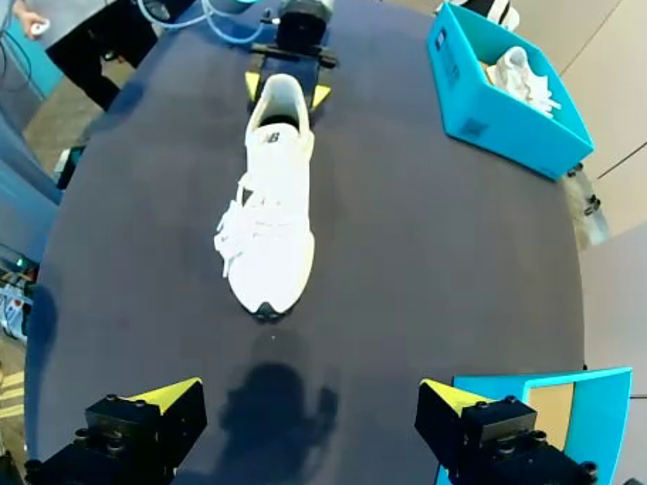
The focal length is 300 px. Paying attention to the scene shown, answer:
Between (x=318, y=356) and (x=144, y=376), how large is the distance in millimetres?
225

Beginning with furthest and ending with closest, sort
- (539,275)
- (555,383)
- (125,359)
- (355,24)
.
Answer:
(355,24) > (539,275) > (125,359) > (555,383)

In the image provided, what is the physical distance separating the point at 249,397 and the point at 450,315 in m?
0.285

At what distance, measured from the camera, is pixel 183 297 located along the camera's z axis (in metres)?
0.340

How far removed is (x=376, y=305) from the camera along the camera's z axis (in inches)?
14.51

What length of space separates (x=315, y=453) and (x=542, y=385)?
0.895 ft

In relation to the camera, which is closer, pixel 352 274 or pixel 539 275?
pixel 352 274

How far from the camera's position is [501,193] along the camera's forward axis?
0.467 meters

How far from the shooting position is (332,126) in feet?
1.509

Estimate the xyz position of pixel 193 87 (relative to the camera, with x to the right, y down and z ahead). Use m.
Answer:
(-0.234, -0.296, 0.464)

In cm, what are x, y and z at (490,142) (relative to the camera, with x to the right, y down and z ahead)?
(31.2, -19.6, 47.9)

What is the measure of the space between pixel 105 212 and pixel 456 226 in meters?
0.533

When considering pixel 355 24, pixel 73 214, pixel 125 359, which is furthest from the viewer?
pixel 355 24

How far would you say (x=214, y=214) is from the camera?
383 millimetres

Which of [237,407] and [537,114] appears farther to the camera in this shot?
[537,114]

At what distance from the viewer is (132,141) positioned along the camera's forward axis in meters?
0.411

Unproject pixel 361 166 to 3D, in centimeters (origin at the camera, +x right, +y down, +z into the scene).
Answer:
(5.6, -11.5, 43.8)

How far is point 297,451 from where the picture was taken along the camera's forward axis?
0.292 m

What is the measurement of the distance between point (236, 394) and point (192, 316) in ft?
0.359

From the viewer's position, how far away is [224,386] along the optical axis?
31.0cm

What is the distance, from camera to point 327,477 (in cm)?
28.3

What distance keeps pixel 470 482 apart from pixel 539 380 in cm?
25.5

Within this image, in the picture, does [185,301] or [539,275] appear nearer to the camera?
[185,301]
